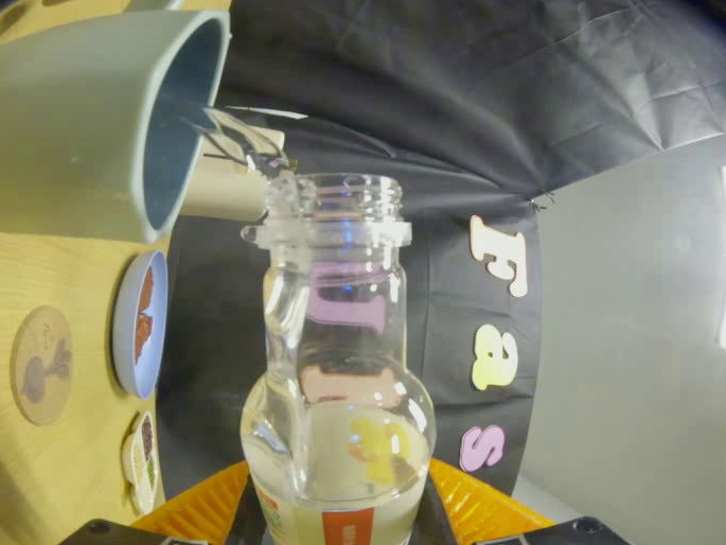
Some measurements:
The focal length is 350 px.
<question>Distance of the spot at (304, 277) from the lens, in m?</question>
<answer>About 0.085 metres from the camera.</answer>
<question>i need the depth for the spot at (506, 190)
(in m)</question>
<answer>Close to 1.378 metres.</answer>
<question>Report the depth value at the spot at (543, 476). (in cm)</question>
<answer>Roughly 130.4 centimetres.</answer>
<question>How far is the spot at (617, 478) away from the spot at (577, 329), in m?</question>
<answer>Straight line: 0.935 metres.</answer>
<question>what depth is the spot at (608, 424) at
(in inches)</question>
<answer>The depth is 47.1 inches.</answer>
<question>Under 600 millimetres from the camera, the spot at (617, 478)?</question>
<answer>nope</answer>
